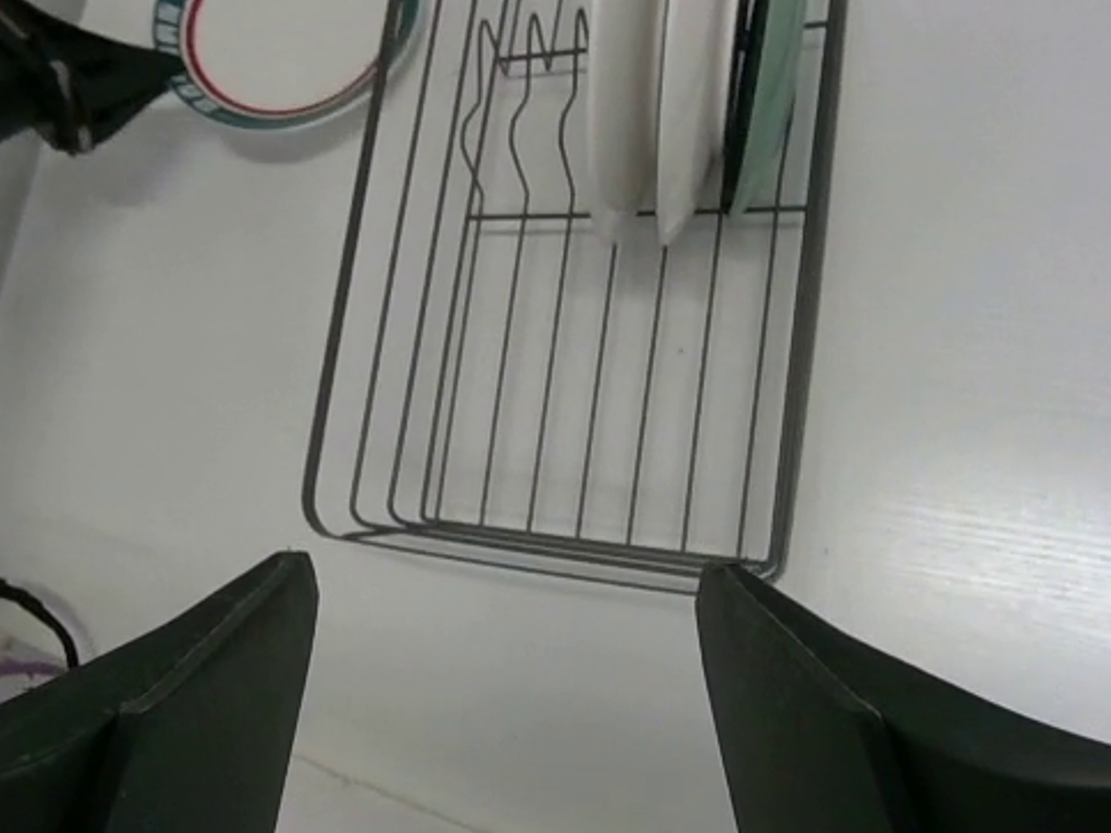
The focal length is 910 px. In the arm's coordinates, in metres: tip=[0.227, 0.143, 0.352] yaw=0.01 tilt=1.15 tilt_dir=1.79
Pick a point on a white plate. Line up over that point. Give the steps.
White plate: at (691, 111)
Where the gripper would land: (805, 639)
Gap right in the picture ~ -0.008 m
Gap up in the picture ~ 0.216 m
Picture right, in the arm's axes = (cos(yaw), sin(yaw)) = (cos(0.01), sin(0.01)) = (1.000, 0.010)
Picture up, in the arm's axes = (-sin(yaw), cos(yaw)) = (-0.010, 1.000)
Move = gap right * picture right + gap up * picture up = -0.008 * (1.000, 0.010) + 0.216 * (-0.010, 1.000) = (-0.010, 0.216) m
New position = tip + move = (0.227, 0.143) + (-0.010, 0.216) = (0.217, 0.359) m
Length of the move = sqrt((-0.010)**2 + 0.216**2) = 0.216 m
Lined up to begin with (within 0.02 m)? 0.216 >= 0.02, so no
